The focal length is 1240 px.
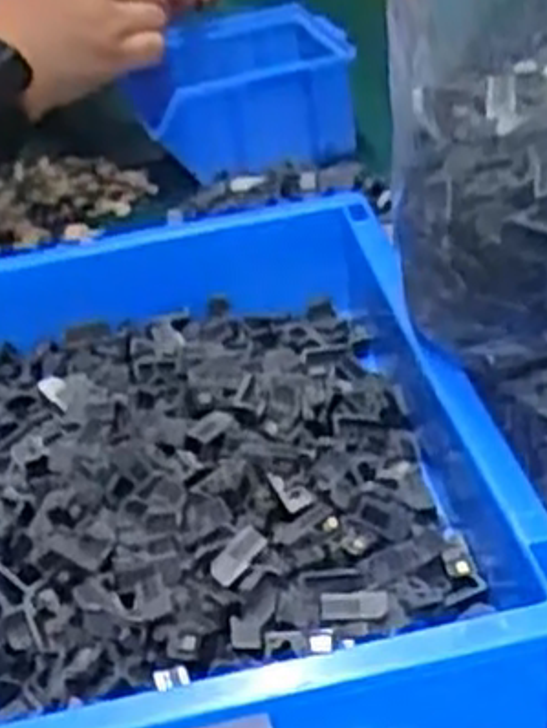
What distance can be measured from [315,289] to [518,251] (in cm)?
20.7

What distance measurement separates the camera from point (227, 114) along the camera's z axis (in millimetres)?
784

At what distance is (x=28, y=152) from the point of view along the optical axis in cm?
82.5

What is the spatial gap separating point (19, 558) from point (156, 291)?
0.616 ft

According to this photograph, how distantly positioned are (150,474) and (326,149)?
37.7 cm

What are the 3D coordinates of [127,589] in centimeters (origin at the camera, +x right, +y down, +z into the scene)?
(-4.8, 7.4, 40.3)

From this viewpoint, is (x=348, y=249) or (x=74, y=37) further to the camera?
(x=74, y=37)

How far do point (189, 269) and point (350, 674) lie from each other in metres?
0.30

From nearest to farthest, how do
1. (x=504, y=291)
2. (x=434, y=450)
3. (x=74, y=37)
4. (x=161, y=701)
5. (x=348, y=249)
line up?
(x=161, y=701)
(x=504, y=291)
(x=434, y=450)
(x=348, y=249)
(x=74, y=37)

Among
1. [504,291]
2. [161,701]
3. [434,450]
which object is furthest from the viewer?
[434,450]

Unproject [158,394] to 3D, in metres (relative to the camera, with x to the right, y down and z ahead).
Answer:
(-0.047, 0.013, 0.512)

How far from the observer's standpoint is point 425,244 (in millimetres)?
403

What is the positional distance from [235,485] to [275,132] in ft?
1.29

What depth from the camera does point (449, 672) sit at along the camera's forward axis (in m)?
0.32

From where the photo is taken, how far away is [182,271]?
58.4 cm

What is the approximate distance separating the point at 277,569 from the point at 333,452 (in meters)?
0.07

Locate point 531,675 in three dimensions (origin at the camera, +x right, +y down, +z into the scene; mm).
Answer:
(70, 85, 327)

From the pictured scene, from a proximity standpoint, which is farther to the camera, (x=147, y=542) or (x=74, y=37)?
(x=74, y=37)

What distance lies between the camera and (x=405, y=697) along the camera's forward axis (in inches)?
12.78

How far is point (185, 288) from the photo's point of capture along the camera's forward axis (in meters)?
0.59

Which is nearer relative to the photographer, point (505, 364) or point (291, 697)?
point (291, 697)

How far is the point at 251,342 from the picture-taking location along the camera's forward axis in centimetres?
56.1

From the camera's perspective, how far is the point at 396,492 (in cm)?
44.6
